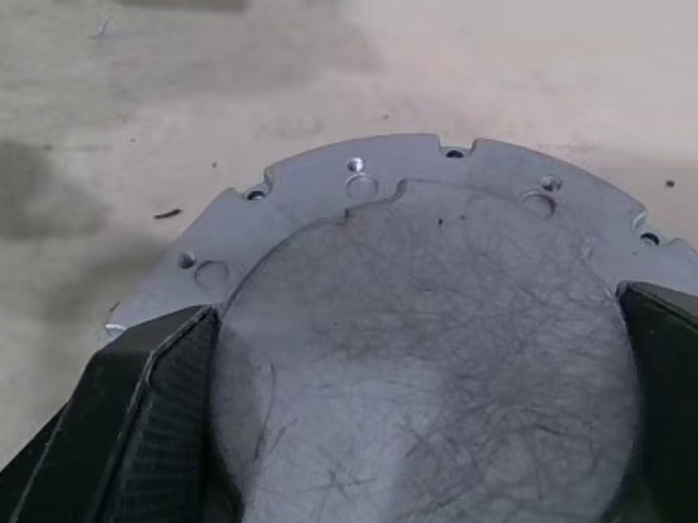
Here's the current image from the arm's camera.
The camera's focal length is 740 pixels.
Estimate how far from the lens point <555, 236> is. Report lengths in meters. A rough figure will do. 0.11 m
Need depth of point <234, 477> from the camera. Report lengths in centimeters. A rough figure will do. 9 cm
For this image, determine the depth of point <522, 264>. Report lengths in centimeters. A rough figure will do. 10 cm
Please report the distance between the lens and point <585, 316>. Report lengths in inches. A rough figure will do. 4 in
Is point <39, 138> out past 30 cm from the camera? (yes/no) No
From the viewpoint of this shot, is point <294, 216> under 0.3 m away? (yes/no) Yes
